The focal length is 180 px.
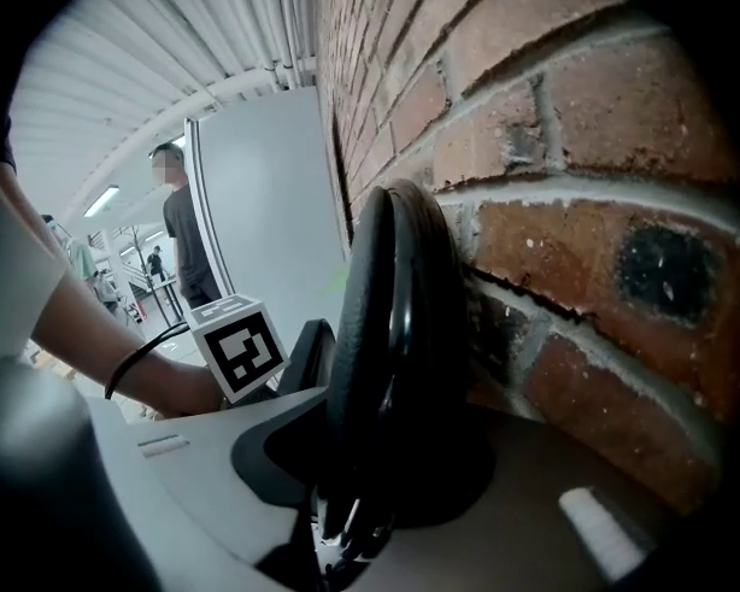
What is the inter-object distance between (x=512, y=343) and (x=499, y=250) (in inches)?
2.15

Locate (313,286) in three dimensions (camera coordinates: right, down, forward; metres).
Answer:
(-0.230, -0.040, 0.726)

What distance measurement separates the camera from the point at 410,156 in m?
0.158

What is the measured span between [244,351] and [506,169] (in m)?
0.208

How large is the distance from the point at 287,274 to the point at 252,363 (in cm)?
61.9

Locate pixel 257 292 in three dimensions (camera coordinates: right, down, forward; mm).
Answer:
(-464, -15, 676)

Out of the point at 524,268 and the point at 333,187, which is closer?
the point at 524,268

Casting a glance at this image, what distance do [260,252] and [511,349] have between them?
0.762 metres

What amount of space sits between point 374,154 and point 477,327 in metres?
0.300

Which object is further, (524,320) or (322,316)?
(322,316)

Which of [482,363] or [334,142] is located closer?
[482,363]

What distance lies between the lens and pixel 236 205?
1.768 feet

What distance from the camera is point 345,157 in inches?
20.87

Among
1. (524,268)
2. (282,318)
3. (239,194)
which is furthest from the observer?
(282,318)

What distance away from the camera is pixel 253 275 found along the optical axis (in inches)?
25.54

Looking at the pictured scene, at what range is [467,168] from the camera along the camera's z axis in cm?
9.5

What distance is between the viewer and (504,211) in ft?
0.259

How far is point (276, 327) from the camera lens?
2.470 feet

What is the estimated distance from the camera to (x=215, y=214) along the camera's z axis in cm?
52.5

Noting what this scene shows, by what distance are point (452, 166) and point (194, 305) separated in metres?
1.254

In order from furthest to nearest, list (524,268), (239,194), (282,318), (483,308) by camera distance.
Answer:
(282,318)
(239,194)
(483,308)
(524,268)

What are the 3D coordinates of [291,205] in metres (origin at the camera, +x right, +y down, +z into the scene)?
(-0.288, -0.333, 0.593)

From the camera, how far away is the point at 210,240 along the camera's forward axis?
0.551 meters
